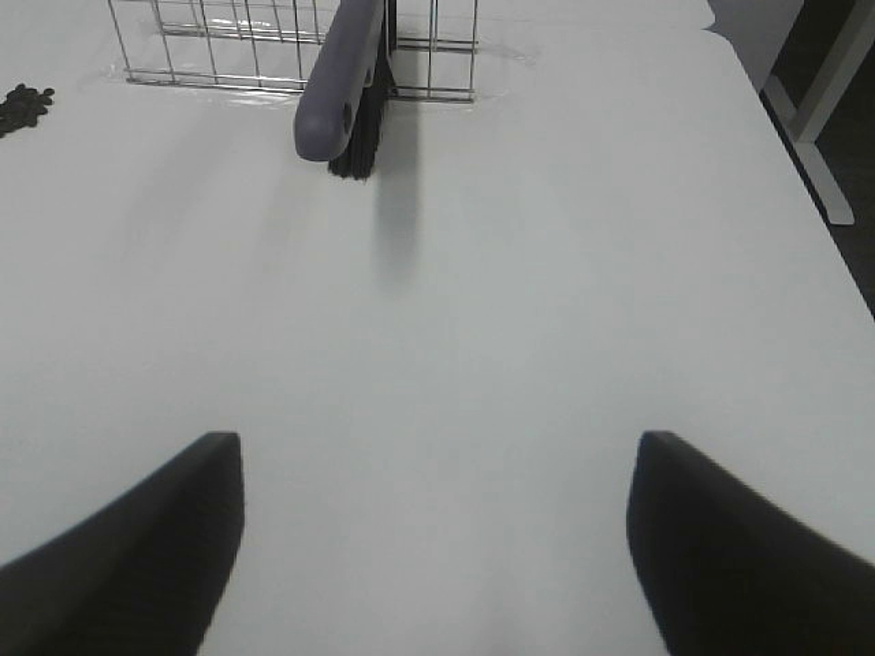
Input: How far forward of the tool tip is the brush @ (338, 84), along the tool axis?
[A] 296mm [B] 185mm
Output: [A]
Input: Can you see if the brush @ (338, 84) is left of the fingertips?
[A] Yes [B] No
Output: [A]
